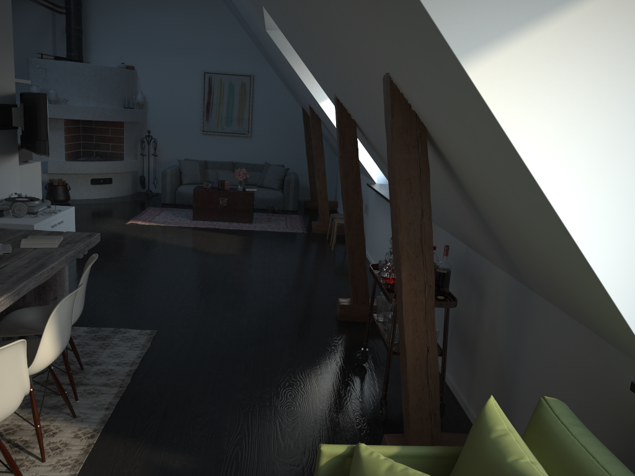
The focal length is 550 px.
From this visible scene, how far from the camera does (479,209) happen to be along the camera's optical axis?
244 cm

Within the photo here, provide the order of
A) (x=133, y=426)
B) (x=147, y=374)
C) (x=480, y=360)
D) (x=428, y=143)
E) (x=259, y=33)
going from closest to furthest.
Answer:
(x=428, y=143) → (x=133, y=426) → (x=480, y=360) → (x=147, y=374) → (x=259, y=33)

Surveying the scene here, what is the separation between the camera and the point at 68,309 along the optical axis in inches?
103

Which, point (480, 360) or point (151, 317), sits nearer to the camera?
point (480, 360)

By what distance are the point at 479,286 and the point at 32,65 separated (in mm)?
8647

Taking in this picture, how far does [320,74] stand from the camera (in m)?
4.35

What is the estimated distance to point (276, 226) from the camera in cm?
844

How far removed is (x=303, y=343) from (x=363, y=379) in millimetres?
663

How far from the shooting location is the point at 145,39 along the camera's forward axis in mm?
10333

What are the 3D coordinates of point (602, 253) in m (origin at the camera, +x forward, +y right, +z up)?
(1.59, 0.82, -0.04)

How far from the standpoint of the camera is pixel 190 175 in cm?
994

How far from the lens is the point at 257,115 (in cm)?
1078

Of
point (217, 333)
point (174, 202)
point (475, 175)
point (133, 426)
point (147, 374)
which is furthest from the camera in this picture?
point (174, 202)

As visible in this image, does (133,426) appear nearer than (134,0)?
Yes

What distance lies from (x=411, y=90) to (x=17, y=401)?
1.95m

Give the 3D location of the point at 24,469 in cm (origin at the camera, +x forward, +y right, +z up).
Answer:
(252, -134, -106)

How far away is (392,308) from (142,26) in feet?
29.0

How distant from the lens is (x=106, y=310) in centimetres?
453

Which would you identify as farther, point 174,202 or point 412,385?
point 174,202

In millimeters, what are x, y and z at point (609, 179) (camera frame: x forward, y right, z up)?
(1545, 820, 165)

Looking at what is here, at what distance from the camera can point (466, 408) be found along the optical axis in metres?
3.29

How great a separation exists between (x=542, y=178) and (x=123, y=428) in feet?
8.03

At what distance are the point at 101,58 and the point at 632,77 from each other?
34.6 ft
